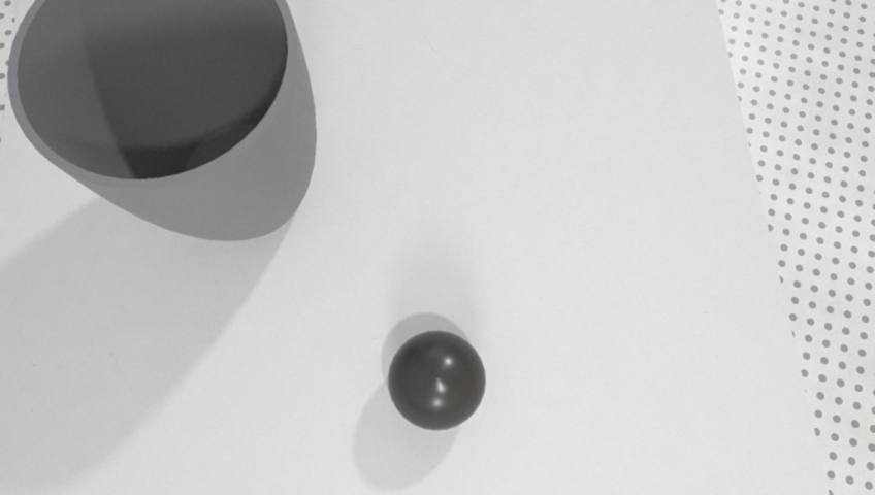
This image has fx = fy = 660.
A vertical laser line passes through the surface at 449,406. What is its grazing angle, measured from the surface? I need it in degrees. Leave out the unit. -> 51
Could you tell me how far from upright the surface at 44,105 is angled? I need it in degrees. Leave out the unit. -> 1
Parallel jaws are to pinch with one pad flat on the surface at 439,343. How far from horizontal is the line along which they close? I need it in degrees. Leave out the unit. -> 49
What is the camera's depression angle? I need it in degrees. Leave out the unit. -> 74
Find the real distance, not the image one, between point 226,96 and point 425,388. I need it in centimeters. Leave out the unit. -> 17.2
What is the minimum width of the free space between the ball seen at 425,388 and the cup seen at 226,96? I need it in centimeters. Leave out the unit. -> 7.8
